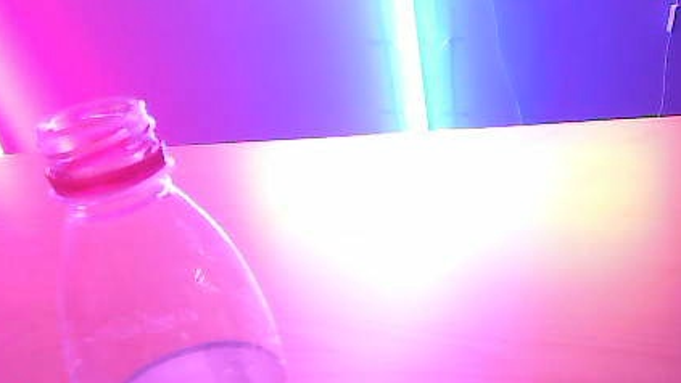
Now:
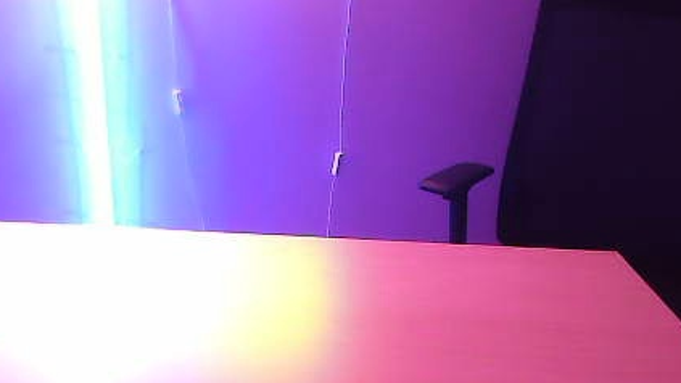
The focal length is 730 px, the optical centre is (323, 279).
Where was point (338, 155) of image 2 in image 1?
[675, 8]
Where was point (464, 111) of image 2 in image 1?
out of view
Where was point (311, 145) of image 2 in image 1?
[640, 2]
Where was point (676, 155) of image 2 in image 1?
out of view
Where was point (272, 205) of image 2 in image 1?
[594, 77]
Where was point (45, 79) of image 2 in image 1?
out of view
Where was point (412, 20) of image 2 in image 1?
out of view
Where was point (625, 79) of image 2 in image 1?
out of view
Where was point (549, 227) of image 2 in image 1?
out of view
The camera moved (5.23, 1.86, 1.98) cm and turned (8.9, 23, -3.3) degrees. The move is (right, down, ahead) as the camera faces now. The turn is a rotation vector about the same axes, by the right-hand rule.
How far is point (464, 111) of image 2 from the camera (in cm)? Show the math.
Same point in image 1: out of view, so can't triangulate
Estimated depth ≈ 190.0 cm
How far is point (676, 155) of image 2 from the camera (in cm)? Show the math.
Same point in image 1: out of view, so can't triangulate
Estimated depth ≈ 158.1 cm
